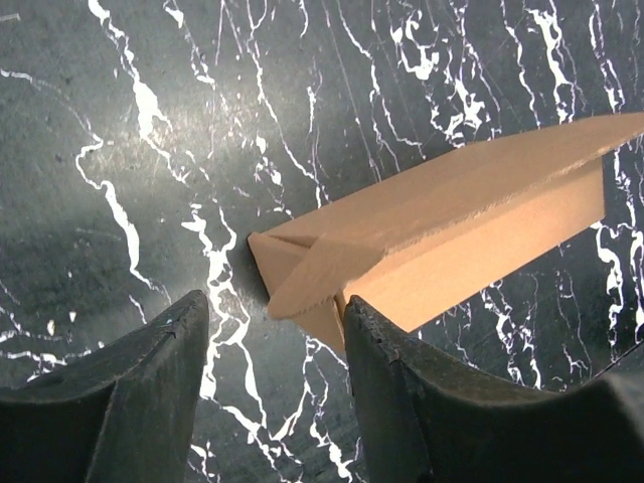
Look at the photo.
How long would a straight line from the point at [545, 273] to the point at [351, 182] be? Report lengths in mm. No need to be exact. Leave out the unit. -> 205
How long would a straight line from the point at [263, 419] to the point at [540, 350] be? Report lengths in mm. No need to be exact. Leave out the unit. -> 255
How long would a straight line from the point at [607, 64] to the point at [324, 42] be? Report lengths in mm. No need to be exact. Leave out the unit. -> 277
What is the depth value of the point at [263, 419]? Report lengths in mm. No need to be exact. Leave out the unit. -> 275
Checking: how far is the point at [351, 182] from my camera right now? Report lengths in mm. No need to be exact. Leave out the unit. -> 291
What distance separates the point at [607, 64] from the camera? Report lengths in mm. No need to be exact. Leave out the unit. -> 399
